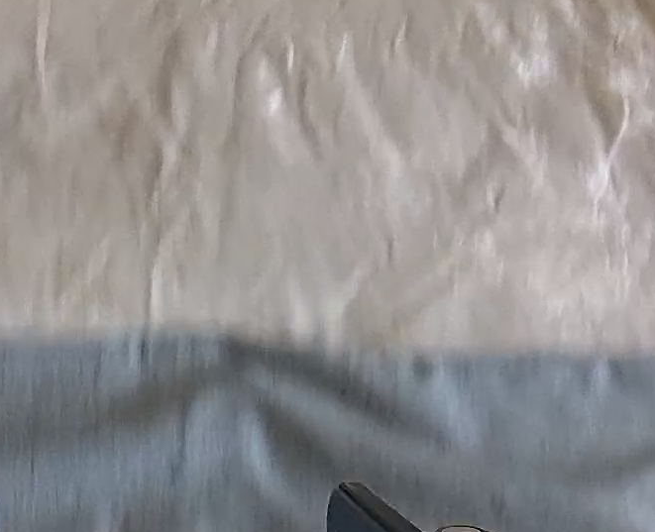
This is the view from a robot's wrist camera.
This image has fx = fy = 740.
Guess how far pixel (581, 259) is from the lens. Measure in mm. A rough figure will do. around 523 millimetres
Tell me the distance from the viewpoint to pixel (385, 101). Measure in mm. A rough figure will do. around 587 millimetres
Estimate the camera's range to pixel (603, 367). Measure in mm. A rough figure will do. around 464 millimetres
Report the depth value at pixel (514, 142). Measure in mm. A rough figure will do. around 588 millimetres
